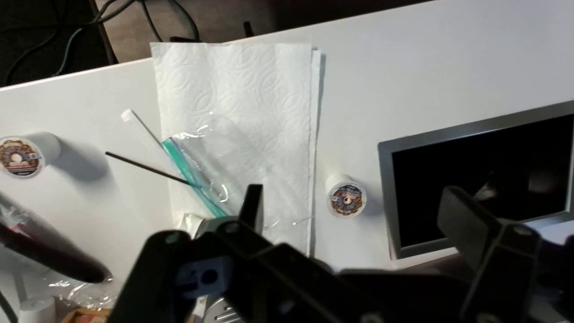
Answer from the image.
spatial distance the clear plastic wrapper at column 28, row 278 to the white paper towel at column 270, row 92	0.410m
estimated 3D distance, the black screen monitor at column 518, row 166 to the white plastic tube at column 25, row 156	0.601m
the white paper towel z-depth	0.389m
